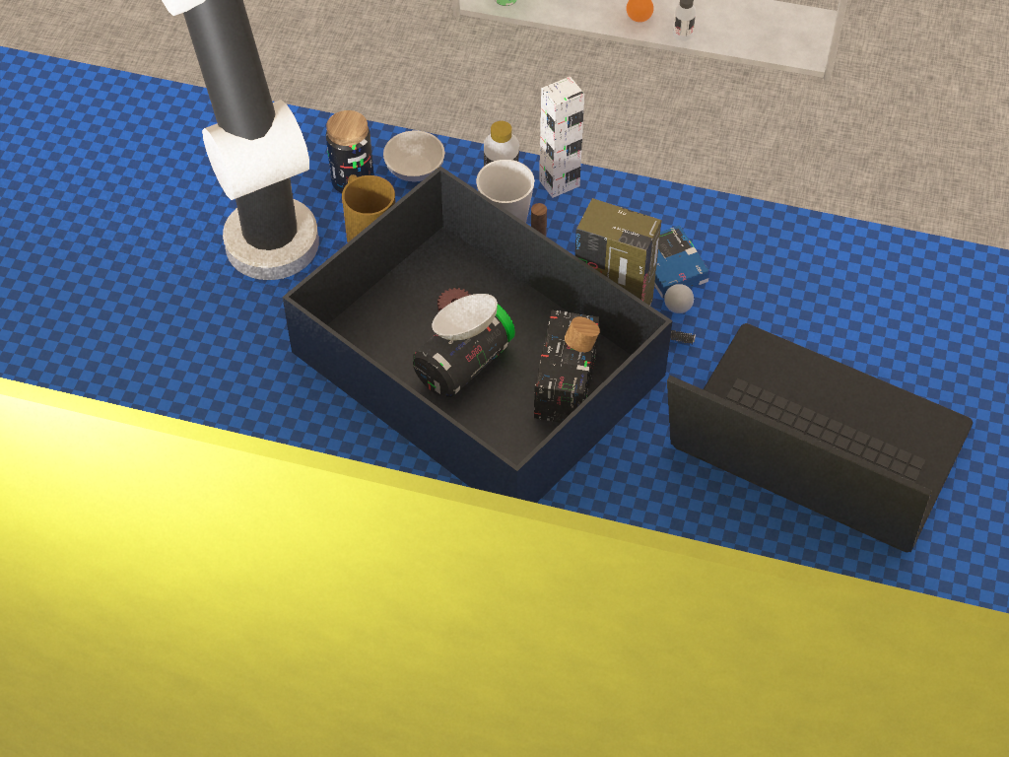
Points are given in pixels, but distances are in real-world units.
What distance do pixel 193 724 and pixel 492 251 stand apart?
2.648 ft

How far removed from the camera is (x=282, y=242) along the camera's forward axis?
7.806ft

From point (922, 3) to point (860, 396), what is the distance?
199.1 cm

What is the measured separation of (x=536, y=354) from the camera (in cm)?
232.0

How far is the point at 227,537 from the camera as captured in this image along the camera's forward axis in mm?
1995

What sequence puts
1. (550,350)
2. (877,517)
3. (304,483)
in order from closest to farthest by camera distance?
(304,483)
(877,517)
(550,350)

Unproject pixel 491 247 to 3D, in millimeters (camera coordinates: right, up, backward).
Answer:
(-18, 180, -2394)

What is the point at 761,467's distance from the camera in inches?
84.33

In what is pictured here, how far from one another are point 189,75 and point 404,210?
167.6cm

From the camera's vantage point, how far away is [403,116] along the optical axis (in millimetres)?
3779

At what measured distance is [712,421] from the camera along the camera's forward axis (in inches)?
82.19

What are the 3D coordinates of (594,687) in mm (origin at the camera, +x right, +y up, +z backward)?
(106, -365, -2050)

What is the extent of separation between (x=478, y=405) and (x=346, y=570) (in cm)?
37.5

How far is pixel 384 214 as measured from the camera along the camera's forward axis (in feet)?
7.573

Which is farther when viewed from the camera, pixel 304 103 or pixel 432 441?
pixel 304 103

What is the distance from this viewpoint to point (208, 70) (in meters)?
2.177

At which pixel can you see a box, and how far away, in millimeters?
[562, 371], 2214 millimeters

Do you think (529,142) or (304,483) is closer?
(304,483)
